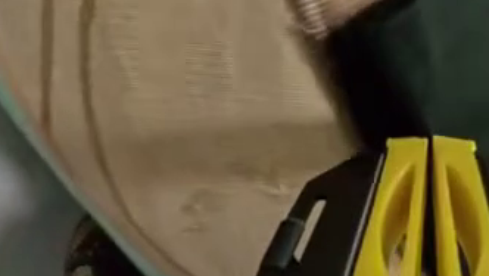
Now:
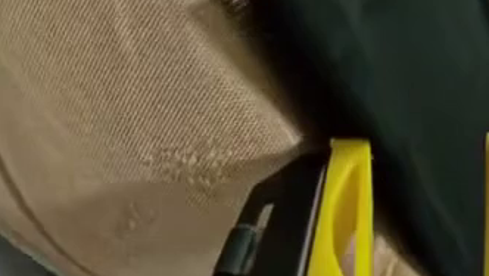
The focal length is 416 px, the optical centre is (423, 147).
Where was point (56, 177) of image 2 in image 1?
[143, 155]
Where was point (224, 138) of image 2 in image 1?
[292, 158]
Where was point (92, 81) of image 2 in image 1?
[194, 91]
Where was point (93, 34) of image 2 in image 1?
[203, 55]
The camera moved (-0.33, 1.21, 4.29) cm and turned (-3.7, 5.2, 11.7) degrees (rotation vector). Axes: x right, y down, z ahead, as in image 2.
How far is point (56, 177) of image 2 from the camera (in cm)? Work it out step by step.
Same point in image 1: (143, 155)
Lens distortion: too large to triangulate
Estimated depth ≈ 14.9 cm
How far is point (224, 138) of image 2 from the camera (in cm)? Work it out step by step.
Same point in image 1: (292, 158)
Lens distortion: too large to triangulate
Estimated depth ≈ 16.3 cm
